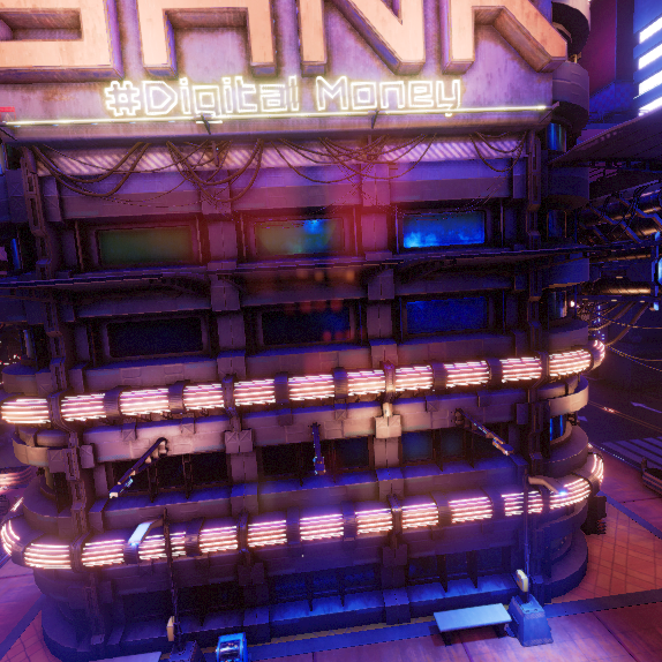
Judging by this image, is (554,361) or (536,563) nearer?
(554,361)

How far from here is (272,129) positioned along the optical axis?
1033 cm

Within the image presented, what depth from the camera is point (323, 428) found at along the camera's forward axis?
12539 millimetres

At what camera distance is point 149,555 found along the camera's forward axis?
11.7 metres

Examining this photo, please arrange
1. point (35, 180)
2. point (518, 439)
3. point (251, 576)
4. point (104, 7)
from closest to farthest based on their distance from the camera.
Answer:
point (104, 7) < point (35, 180) < point (251, 576) < point (518, 439)

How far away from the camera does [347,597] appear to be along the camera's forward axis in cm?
1380

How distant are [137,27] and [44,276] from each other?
7.43 metres

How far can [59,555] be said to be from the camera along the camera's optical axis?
11.5 metres

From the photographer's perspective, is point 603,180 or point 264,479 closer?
point 264,479

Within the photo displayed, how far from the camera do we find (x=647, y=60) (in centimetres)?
3766

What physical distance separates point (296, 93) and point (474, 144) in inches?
222

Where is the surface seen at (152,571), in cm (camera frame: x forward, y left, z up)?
(1253, 596, -803)

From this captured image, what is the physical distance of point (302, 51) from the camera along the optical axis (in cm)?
951

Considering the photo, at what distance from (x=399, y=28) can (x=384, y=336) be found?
28.9ft

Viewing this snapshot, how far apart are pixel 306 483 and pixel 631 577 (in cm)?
1360

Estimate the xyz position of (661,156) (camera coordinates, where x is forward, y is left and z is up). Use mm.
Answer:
(11637, -10524, 5575)

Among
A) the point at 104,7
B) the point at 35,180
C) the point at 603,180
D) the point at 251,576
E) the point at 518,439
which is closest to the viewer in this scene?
the point at 104,7

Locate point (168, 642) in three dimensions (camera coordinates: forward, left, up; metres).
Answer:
(12.96, 5.58, -10.73)

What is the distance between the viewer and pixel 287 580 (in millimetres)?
13845

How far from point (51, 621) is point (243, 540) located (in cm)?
867

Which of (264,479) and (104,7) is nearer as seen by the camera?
(104,7)

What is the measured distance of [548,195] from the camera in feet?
40.4

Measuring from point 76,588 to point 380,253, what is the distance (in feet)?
48.2
